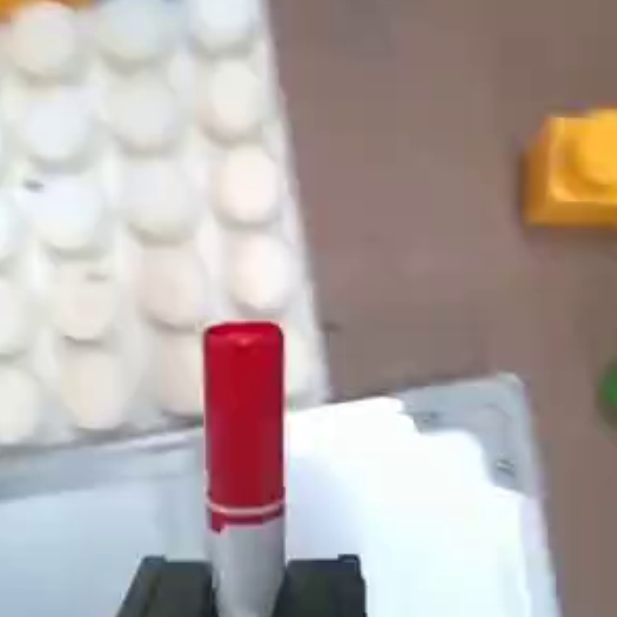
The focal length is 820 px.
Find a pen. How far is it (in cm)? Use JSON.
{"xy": [242, 351], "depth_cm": 12.1}
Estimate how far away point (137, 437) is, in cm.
28.1
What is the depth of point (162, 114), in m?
0.283
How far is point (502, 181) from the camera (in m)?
0.322
